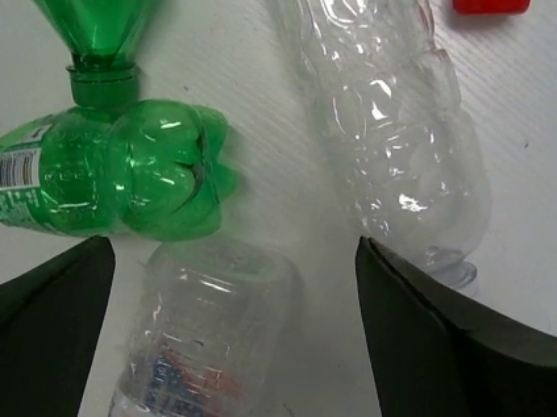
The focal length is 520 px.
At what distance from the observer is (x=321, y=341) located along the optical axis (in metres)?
0.271

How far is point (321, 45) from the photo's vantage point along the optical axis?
0.666ft

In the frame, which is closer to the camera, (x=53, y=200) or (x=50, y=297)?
(x=50, y=297)

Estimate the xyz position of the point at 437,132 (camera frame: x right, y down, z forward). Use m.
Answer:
(0.070, -0.034, 0.230)

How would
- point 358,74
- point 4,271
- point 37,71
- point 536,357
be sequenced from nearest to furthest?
point 536,357 < point 358,74 < point 37,71 < point 4,271

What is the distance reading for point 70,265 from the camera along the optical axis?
0.381ft

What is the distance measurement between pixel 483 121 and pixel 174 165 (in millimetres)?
142

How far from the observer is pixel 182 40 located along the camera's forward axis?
0.252m

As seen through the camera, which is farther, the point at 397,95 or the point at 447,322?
the point at 397,95

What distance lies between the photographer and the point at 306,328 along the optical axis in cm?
27.1

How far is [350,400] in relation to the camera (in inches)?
10.84

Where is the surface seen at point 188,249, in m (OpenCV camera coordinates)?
(-0.039, 0.017, 0.221)

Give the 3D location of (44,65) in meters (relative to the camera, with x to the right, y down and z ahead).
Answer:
(-0.124, -0.076, 0.264)

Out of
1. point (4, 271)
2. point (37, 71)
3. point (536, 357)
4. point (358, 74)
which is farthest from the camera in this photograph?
point (4, 271)

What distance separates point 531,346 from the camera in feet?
0.251

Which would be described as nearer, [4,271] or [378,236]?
[378,236]

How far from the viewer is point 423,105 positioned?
220mm

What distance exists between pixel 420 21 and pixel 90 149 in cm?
14.4

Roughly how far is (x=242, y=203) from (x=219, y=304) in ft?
0.204

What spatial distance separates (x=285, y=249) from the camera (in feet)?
0.871

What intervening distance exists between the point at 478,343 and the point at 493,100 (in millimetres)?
186

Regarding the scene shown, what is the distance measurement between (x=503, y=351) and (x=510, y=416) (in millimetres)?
11
